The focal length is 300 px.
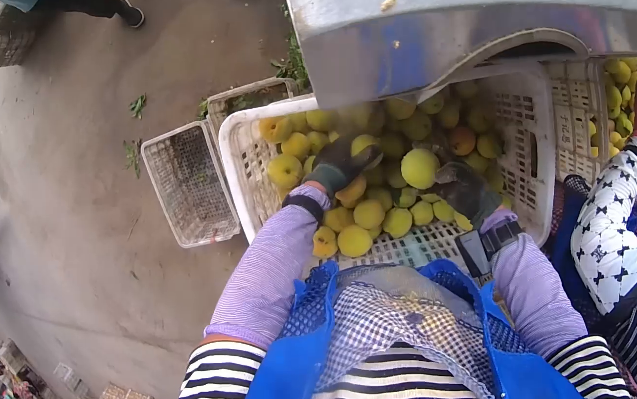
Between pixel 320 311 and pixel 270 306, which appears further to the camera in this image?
pixel 270 306

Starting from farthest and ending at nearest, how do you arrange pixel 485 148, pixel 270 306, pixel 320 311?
1. pixel 485 148
2. pixel 270 306
3. pixel 320 311

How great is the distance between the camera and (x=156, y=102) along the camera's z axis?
138.8 cm

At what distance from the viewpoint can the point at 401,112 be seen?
1.799 ft

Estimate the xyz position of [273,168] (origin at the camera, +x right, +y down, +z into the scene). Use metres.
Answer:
(-0.085, -0.058, 0.557)

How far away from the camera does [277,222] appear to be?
0.398 meters

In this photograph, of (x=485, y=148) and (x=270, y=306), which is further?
(x=485, y=148)

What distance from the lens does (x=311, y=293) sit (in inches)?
12.02

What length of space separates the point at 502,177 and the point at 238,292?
58.2 cm

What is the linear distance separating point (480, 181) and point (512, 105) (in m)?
0.215

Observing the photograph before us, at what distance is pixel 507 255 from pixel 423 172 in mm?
179

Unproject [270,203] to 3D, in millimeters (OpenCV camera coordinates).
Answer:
(-90, 8, 563)

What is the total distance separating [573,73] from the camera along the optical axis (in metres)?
0.423

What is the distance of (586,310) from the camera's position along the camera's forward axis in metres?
0.312

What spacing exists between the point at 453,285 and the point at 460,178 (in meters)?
0.149

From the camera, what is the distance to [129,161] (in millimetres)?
1484

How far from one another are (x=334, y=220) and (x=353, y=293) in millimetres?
356

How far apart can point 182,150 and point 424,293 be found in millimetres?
1493

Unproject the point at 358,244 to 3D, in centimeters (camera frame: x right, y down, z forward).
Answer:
(8.0, 9.0, 59.9)

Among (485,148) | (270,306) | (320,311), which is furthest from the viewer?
(485,148)

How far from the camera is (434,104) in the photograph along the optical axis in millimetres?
536

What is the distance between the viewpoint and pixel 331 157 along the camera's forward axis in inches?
19.38
